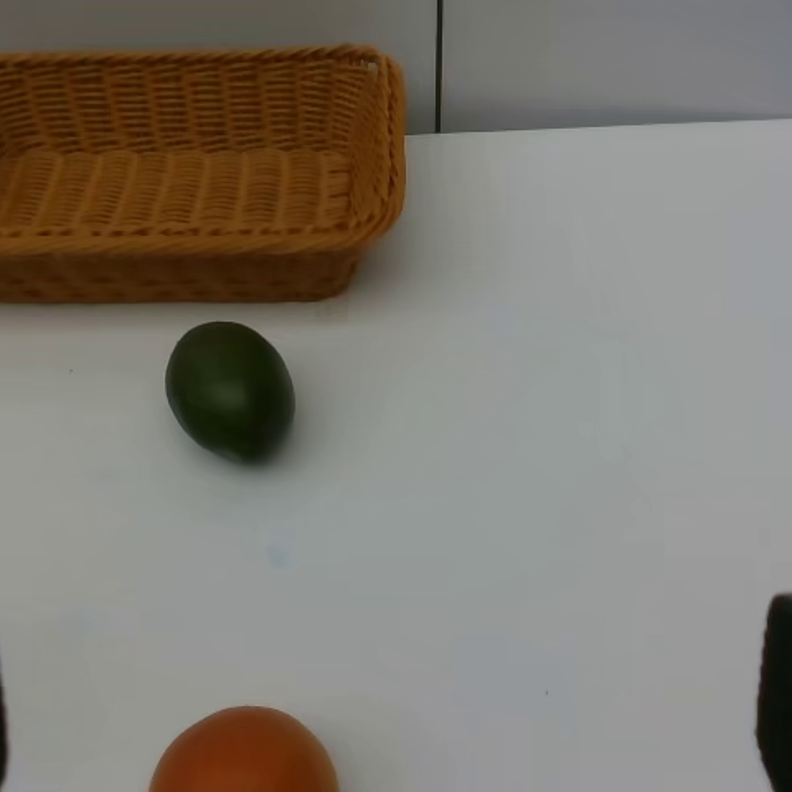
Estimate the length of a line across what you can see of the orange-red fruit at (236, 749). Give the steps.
Physical size ≈ 5.6 cm
Edges: (167, 749), (325, 749)
Apparent size = 325 - 167 = 158 px
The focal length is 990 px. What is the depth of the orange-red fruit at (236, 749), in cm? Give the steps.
Depth = focal length × physical size / apparent size = 990 × 5.6 / 158 = 35.1 cm
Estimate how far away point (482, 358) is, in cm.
54.1
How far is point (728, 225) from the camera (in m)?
0.615
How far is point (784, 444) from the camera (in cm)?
48.8
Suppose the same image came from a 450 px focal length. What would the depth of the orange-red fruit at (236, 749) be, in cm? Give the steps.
Depth = focal length × physical size / apparent size = 450 × 5.6 / 158 = 15.9 cm
